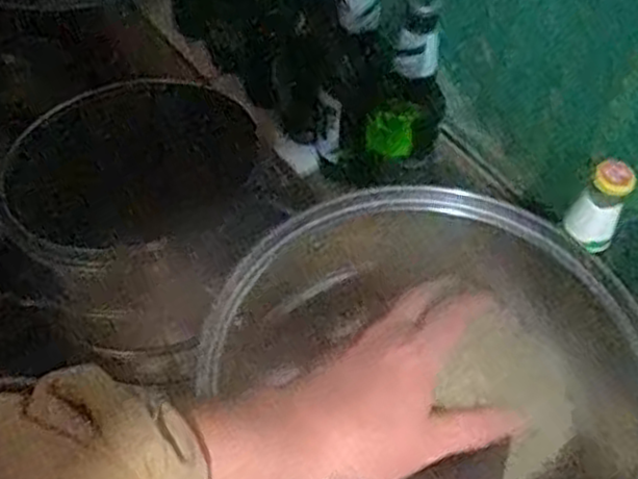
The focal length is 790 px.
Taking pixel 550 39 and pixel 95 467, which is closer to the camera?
pixel 95 467

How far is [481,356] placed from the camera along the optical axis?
0.47m

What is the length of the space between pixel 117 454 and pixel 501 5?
527mm

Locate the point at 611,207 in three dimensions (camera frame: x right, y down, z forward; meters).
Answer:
(0.207, -0.023, 0.562)

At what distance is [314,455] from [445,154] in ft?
1.43

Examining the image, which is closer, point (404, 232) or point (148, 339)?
point (404, 232)

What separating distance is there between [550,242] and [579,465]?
0.17m

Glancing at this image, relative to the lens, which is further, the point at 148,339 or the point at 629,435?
the point at 148,339

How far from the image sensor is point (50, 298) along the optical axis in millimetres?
729

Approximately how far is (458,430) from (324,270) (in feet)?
0.74

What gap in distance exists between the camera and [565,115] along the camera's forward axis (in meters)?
0.70

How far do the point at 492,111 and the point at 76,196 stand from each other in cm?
39.9

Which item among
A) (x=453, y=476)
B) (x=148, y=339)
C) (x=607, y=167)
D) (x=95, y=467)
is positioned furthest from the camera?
(x=148, y=339)

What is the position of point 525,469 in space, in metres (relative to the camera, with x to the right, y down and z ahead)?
(0.155, 0.173, 0.597)

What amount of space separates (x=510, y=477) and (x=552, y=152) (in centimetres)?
29.0

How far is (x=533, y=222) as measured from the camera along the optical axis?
1.934 feet

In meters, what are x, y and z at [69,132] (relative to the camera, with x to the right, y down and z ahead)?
(-0.228, -0.098, 0.713)

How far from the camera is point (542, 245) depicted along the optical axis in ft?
1.92

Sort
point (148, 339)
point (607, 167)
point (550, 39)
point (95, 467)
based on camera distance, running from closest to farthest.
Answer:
point (95, 467)
point (607, 167)
point (550, 39)
point (148, 339)

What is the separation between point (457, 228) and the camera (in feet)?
2.11

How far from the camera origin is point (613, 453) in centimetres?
58.3

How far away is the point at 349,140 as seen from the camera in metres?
0.79

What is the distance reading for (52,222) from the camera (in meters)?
0.72
